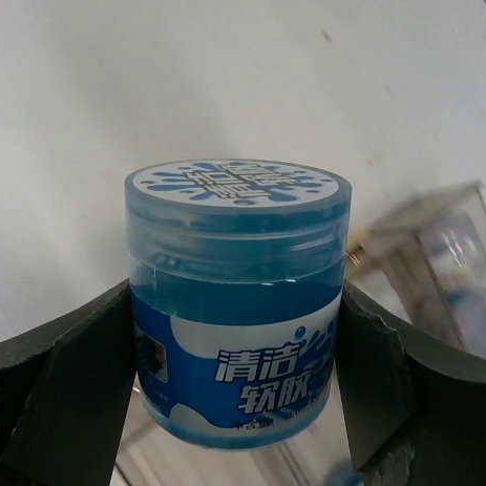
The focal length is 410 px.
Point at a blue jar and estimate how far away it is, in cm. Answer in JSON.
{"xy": [236, 241], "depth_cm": 9.2}
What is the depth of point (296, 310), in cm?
10.2
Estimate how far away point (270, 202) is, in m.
0.098
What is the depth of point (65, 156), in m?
0.256
